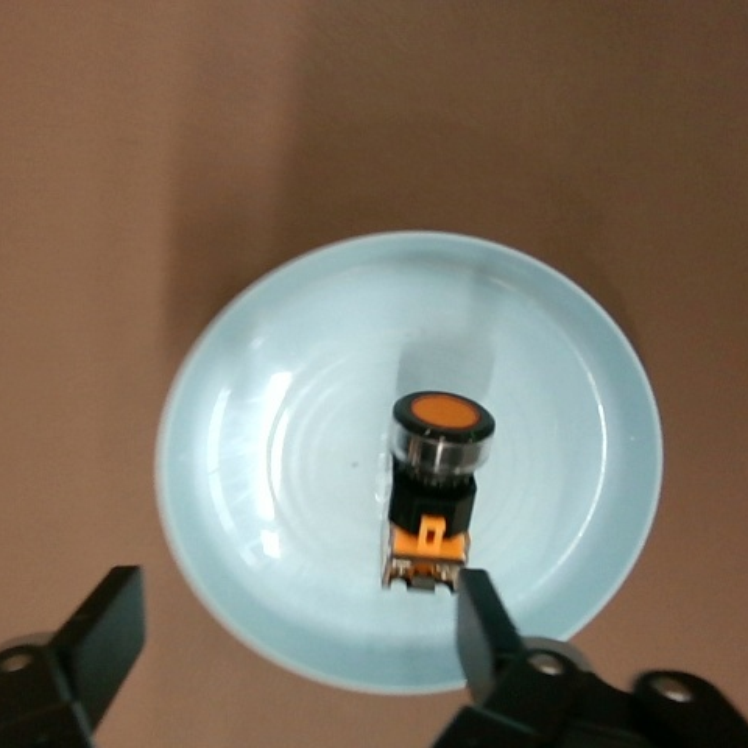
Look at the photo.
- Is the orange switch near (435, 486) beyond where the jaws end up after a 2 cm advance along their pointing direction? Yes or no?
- yes
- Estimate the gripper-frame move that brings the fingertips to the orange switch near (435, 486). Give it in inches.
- 1.7 in right, 0.9 in up and 1.5 in forward
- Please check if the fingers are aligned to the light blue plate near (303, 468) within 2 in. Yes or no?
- yes
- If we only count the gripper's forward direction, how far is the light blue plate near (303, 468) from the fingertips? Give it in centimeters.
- 7.4 cm
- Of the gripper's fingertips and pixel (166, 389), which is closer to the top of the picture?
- pixel (166, 389)
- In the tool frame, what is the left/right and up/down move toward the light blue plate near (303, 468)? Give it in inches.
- 0.1 in left and 0.9 in up
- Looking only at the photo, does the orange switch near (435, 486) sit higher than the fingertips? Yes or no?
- yes
